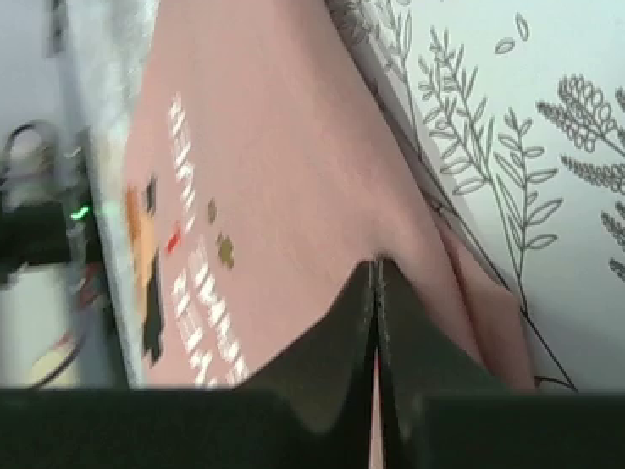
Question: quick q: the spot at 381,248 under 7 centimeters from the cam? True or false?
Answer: False.

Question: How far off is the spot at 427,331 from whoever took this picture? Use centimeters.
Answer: 10.1 centimeters.

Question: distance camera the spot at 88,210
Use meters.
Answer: 0.623 meters.

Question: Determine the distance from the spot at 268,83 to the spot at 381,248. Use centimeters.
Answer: 6.5 centimeters.

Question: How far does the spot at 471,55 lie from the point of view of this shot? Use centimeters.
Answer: 12.6 centimeters.

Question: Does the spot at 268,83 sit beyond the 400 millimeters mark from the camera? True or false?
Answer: False.

